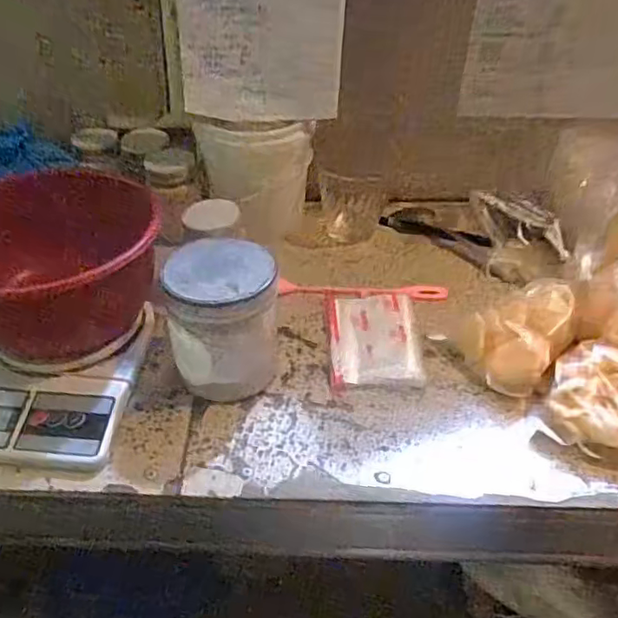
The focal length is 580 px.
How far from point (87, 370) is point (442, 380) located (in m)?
0.302

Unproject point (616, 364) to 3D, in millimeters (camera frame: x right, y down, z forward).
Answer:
(227, 45, 453)

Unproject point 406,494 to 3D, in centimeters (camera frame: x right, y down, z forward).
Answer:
(7.1, 13.8, 41.9)

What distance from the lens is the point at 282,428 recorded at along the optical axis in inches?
18.22

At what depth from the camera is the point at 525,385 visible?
48.7cm

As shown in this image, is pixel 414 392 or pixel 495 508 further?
pixel 414 392

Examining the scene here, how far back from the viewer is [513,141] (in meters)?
0.703

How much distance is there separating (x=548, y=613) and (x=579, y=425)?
282 mm

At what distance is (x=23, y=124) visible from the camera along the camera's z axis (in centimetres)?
62.1

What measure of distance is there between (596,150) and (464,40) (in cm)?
18.4

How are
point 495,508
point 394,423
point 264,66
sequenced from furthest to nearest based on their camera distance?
point 264,66 → point 394,423 → point 495,508

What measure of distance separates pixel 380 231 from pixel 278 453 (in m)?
0.333

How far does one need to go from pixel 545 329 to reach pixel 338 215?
268 millimetres

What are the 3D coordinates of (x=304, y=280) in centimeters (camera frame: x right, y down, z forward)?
(-0.7, -2.5, 62.0)

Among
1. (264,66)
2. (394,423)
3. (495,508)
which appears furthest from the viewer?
(264,66)

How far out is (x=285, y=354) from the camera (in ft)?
1.737

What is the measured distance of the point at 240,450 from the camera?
0.441 metres

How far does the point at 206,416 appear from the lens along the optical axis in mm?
470

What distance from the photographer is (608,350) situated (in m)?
0.463

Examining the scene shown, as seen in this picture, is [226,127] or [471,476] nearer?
[471,476]

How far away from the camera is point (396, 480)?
0.427 m

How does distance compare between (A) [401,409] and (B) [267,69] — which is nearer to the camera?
(A) [401,409]

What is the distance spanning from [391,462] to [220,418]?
14.1 centimetres
